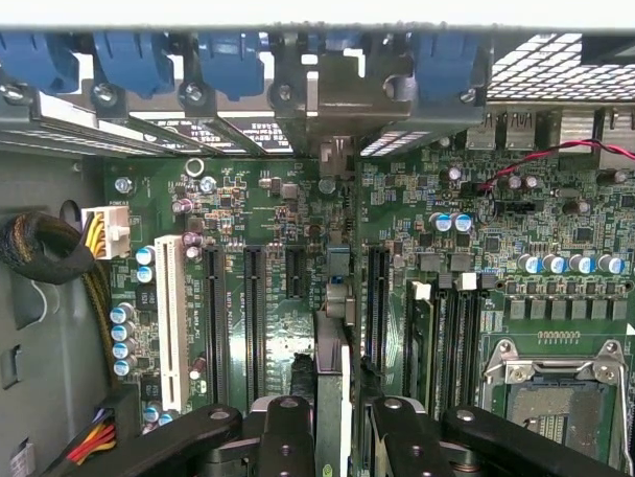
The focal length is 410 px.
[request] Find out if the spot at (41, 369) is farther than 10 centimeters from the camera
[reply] Yep.
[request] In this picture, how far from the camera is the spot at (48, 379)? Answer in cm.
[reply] 17.2 centimeters.
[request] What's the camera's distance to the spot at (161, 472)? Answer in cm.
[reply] The camera is 8.2 centimeters from the spot at (161, 472).
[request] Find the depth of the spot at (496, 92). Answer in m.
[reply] It's about 0.153 meters away.
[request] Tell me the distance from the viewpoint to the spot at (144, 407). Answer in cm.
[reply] Close to 21.1 centimeters.
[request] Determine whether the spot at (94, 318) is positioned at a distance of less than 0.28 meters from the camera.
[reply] Yep.
